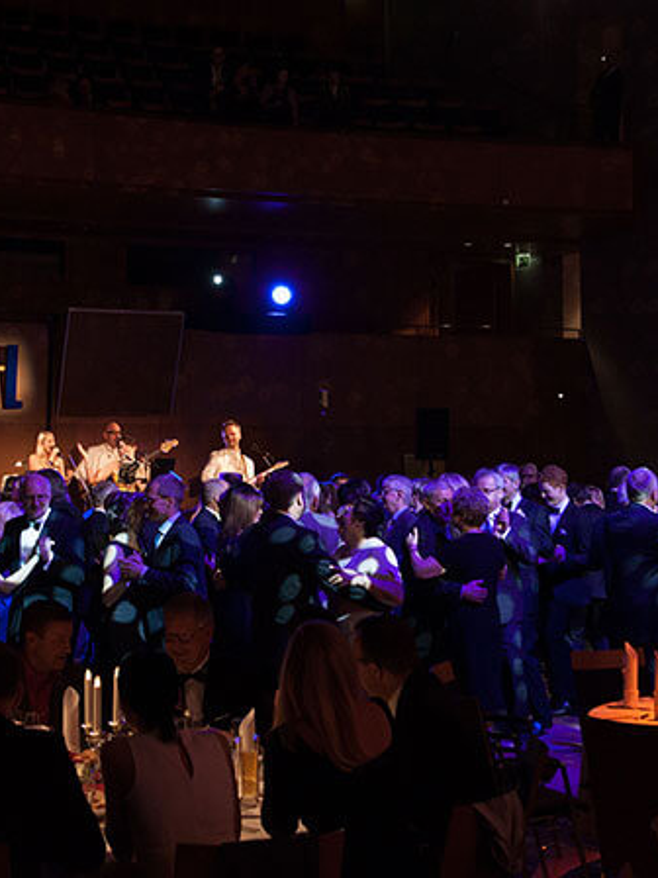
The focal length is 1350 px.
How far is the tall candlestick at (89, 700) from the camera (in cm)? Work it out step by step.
Edge pixels: (89, 669), (88, 730)
Physical span ≈ 19.9 cm
Span in the image = √((89 - 88)² + (730 - 669)²) = 61 px
Distance = focal length × physical span / span in the image = 1350 × 19.9 / 61 = 440.4 cm
